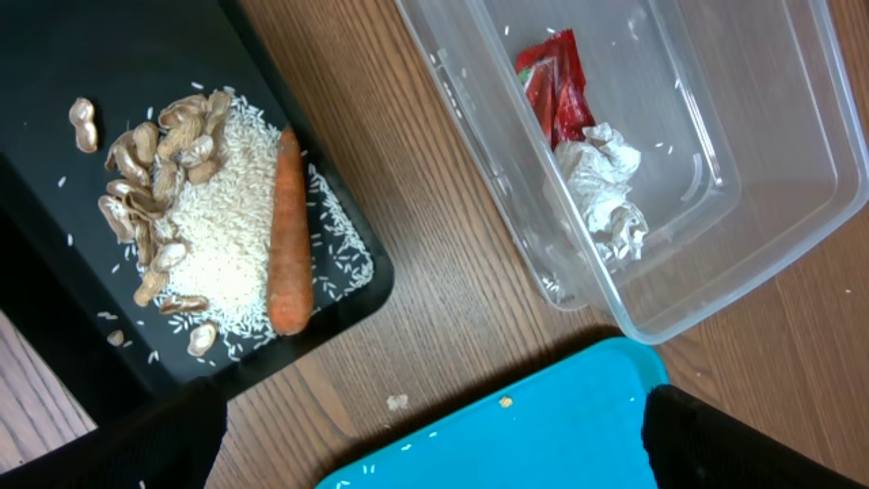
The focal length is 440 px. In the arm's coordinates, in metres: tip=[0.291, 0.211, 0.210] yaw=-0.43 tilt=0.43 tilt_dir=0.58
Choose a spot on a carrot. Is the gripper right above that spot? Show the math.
Carrot: pixel (288, 290)
Where the gripper would land: (361, 266)
Error right in the image: about -0.045 m
Error up in the image: about -0.009 m
Image right, in the arm's axes = (cos(yaw), sin(yaw)) = (cos(-0.43), sin(-0.43)) = (0.909, -0.417)
Image up, in the arm's axes = (-sin(yaw), cos(yaw)) = (0.417, 0.909)
Move = error right * image right + error up * image up = -0.045 * (0.909, -0.417) + (-0.009) * (0.417, 0.909) = (-0.045, 0.011) m
Target = tip + move = (0.291, 0.211) + (-0.045, 0.011) = (0.246, 0.222) m
Distance to move = sqrt((-0.045)^2 + 0.011^2) = 0.046 m
Lined up (within 0.02 m)? 0.046 >= 0.02, so no
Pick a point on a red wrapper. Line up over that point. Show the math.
Red wrapper: pixel (547, 63)
Where the gripper would land: (361, 266)
Error right in the image: about 0.120 m
Error up in the image: about 0.136 m
Image right, in the arm's axes = (cos(yaw), sin(yaw)) = (cos(-0.43), sin(-0.43)) = (0.909, -0.417)
Image up, in the arm's axes = (-sin(yaw), cos(yaw)) = (0.417, 0.909)
Move = error right * image right + error up * image up = 0.120 * (0.909, -0.417) + 0.136 * (0.417, 0.909) = (0.166, 0.074) m
Target = tip + move = (0.291, 0.211) + (0.166, 0.074) = (0.457, 0.285) m
Distance to move = sqrt(0.166^2 + 0.074^2) = 0.182 m
Lined up before moving (within 0.02 m)? 0.182 >= 0.02, so no
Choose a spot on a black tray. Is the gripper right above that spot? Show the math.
Black tray: pixel (118, 53)
Where the gripper would land: (361, 266)
Error right in the image: about -0.139 m
Error up in the image: about 0.129 m
Image right, in the arm's axes = (cos(yaw), sin(yaw)) = (cos(-0.43), sin(-0.43)) = (0.909, -0.417)
Image up, in the arm's axes = (-sin(yaw), cos(yaw)) = (0.417, 0.909)
Move = error right * image right + error up * image up = -0.139 * (0.909, -0.417) + 0.129 * (0.417, 0.909) = (-0.073, 0.175) m
Target = tip + move = (0.291, 0.211) + (-0.073, 0.175) = (0.218, 0.386) m
Distance to move = sqrt((-0.073)^2 + 0.175^2) = 0.190 m
Lined up (within 0.02 m)? 0.190 >= 0.02, so no
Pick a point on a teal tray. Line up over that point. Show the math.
Teal tray: pixel (560, 440)
Where the gripper would land: (361, 266)
Error right in the image: about 0.157 m
Error up in the image: about -0.146 m
Image right, in the arm's axes = (cos(yaw), sin(yaw)) = (cos(-0.43), sin(-0.43)) = (0.909, -0.417)
Image up, in the arm's axes = (-sin(yaw), cos(yaw)) = (0.417, 0.909)
Move = error right * image right + error up * image up = 0.157 * (0.909, -0.417) + (-0.146) * (0.417, 0.909) = (0.082, -0.198) m
Target = tip + move = (0.291, 0.211) + (0.082, -0.198) = (0.373, 0.013) m
Distance to move = sqrt(0.082^2 + (-0.198)^2) = 0.214 m
Lined up before moving (within 0.02 m)? 0.214 >= 0.02, so no
